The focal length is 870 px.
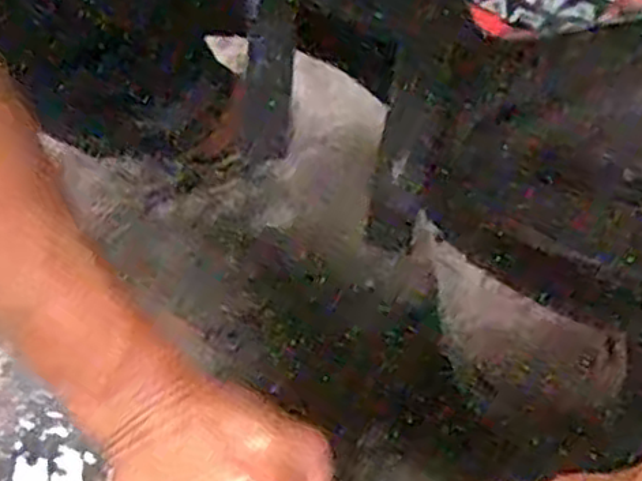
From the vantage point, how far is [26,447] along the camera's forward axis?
55.7 cm

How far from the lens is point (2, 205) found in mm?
338

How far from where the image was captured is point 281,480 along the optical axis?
1.208 ft

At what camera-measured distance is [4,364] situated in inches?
23.51

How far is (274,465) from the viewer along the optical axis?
14.63 inches

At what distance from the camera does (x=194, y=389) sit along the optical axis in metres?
0.384

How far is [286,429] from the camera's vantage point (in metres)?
0.385

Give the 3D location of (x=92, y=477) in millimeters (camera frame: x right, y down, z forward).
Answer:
(-150, 156, 546)

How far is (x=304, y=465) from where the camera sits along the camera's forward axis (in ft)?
1.238

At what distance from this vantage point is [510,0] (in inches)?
11.52
